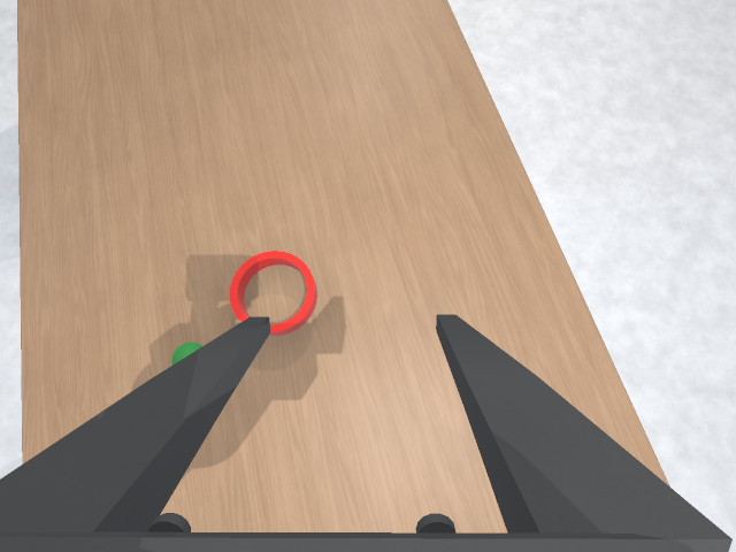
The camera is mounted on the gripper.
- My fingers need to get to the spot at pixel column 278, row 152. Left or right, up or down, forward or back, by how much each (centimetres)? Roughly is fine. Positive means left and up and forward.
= +12, +8, +37
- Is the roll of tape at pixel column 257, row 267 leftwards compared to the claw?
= yes
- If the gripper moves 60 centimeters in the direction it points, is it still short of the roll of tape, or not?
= no
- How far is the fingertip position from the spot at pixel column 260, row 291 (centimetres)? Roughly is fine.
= 31
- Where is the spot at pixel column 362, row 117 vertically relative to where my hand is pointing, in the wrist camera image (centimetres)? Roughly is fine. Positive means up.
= +13
